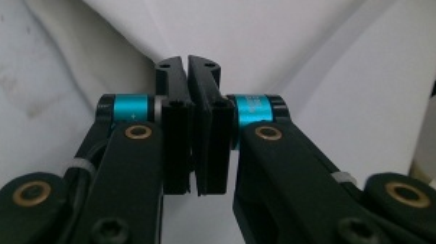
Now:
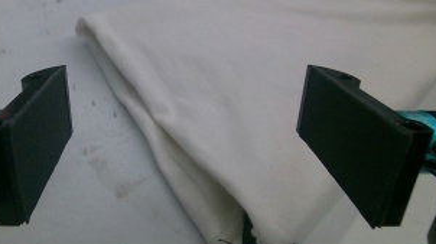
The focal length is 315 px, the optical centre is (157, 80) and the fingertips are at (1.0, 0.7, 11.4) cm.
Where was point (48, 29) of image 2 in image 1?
out of view
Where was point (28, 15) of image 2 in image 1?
out of view
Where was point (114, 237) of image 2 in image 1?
[24, 157]
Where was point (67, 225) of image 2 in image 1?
out of view
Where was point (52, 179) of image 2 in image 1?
out of view
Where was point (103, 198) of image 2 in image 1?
[12, 119]
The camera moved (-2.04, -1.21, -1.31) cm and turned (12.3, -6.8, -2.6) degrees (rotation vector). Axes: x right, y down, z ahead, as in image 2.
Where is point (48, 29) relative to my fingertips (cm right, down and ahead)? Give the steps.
In image 1: out of view, so can't triangulate
Depth by eye ~ 21.6 cm
Right of the camera = (x - centre x) * depth / focal length = (48 - 157) * 21.6 / 315 = -7.5 cm
Down from the camera = (y - centre y) * depth / focal length = (29 - 80) * 21.6 / 315 = -3.5 cm
Offset = (right, down, depth) - fingertips = (-7.5, -3.5, 21.6) - (1.0, 0.7, 11.4) = (-8.5, -4.2, 10.2) cm
Would closing now pinch that exact spot? no
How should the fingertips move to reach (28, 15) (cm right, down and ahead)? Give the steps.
In image 1: out of view, so can't triangulate
Depth by eye ~ 22.4 cm
Right of the camera = (x - centre x) * depth / focal length = (28 - 157) * 22.4 / 315 = -9.2 cm
Down from the camera = (y - centre y) * depth / focal length = (15 - 80) * 22.4 / 315 = -4.6 cm
Offset = (right, down, depth) - fingertips = (-9.2, -4.6, 22.4) - (1.0, 0.7, 11.4) = (-10.2, -5.3, 11.0) cm
Would closing now pinch that exact spot? no
